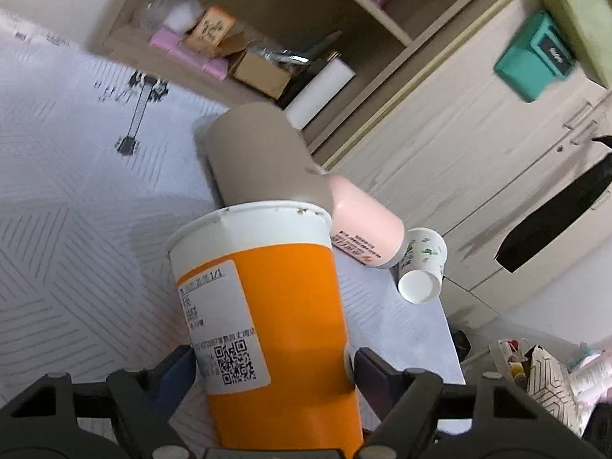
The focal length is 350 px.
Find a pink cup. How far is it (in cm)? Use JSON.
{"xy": [366, 231], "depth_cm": 32.3}
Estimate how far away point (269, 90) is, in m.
0.690
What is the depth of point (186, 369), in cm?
13.0
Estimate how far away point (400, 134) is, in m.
0.608
